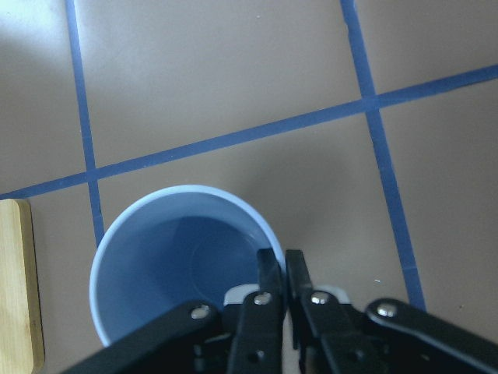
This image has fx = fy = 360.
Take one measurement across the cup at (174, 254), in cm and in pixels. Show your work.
Real size ~ 8.5 cm
Edges: (89, 282), (267, 225)
Apparent size = sqrt((267 - 89)**2 + (282 - 225)**2) = 187 px
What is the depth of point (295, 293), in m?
0.127
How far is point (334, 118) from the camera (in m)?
0.264
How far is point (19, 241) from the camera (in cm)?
32.2
